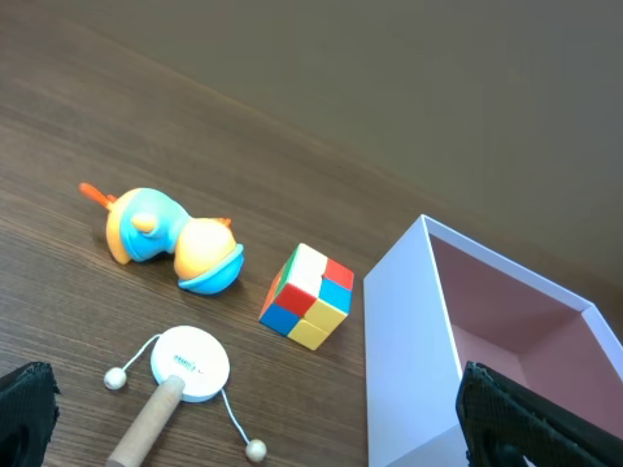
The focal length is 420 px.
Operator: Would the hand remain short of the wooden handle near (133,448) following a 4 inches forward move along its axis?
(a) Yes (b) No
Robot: b
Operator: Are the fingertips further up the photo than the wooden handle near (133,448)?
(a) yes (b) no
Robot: a
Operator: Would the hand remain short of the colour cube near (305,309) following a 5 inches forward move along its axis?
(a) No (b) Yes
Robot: b
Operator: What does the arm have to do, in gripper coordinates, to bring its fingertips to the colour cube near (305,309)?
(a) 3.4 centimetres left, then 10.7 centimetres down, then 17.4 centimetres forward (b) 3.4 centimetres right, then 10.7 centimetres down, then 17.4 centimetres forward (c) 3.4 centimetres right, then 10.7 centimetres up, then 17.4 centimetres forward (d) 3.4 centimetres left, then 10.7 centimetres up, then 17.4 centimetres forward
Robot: b
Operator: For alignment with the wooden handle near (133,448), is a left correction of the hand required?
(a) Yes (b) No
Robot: a
